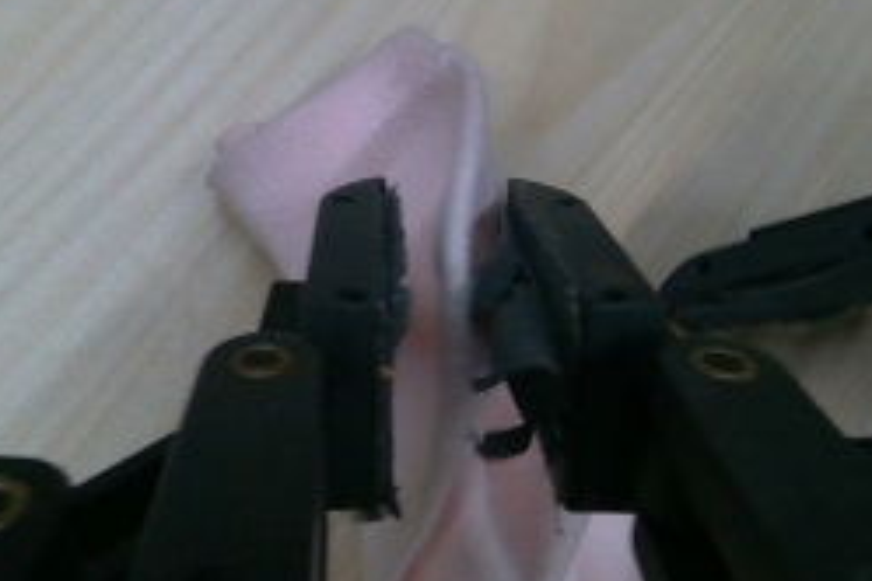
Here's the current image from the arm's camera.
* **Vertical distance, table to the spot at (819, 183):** 0.0 cm.
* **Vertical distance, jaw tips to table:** 4.2 cm.
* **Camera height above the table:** 15.0 cm.
